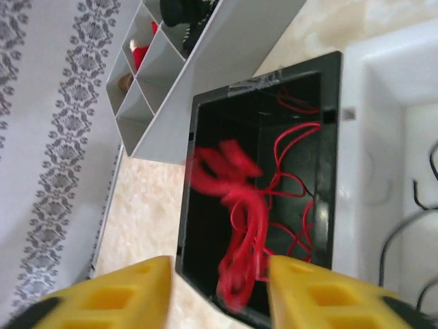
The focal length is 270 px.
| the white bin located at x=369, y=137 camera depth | 12.5 cm |
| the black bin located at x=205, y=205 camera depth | 21.7 cm |
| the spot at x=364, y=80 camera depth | 12.4 cm |
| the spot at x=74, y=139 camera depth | 53.6 cm |
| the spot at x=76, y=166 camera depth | 55.1 cm |
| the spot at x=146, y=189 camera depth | 41.4 cm |
